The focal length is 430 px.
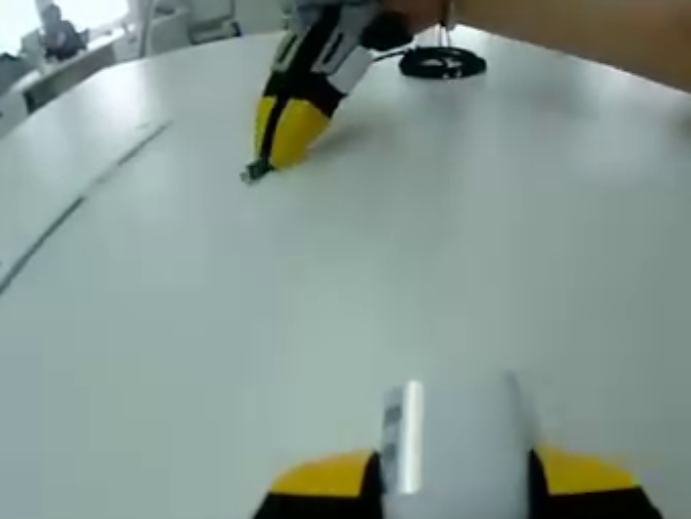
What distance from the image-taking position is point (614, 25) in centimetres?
24.6

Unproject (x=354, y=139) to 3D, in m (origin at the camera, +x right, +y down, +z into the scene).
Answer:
(0.005, -0.087, 0.308)

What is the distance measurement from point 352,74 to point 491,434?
0.25 m

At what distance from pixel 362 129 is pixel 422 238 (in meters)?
0.15

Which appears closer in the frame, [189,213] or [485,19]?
[189,213]

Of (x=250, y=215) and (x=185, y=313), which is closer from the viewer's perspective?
(x=185, y=313)

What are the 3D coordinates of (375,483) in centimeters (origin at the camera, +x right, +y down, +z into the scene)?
(0.5, 5.1, 9.0)

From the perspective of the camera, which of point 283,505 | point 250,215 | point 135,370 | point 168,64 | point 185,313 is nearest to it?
point 283,505

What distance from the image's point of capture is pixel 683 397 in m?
0.11

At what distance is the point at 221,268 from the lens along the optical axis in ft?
0.70

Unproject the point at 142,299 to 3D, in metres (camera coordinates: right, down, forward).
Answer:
(-0.107, 0.020, 0.206)

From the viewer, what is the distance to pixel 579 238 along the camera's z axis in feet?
0.62

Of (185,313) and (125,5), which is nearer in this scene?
(185,313)

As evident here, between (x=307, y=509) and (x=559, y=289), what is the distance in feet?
0.46

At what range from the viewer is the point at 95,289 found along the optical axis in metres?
0.22

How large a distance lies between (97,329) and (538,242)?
0.744 feet

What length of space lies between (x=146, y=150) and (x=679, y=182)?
0.44 m

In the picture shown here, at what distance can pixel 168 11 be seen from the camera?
3.03 m

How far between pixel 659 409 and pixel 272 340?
150mm

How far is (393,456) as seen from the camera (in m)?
0.10

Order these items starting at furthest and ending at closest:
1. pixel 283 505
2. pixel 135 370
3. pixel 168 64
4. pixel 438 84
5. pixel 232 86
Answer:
1. pixel 168 64
2. pixel 232 86
3. pixel 438 84
4. pixel 135 370
5. pixel 283 505

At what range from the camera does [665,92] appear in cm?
34.7

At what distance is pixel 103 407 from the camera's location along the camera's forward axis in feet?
0.52
